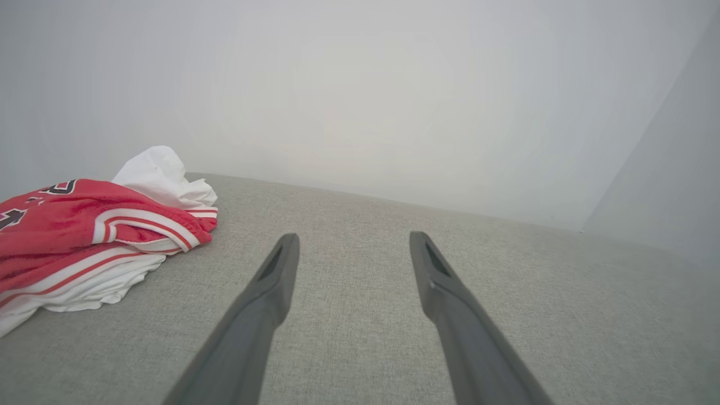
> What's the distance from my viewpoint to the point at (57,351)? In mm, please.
185 mm
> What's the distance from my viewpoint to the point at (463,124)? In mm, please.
572 mm
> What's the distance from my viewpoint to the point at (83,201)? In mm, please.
223 mm
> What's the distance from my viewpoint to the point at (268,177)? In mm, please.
609 mm
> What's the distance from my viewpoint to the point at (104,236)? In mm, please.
217 mm
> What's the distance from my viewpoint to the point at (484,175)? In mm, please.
628 mm
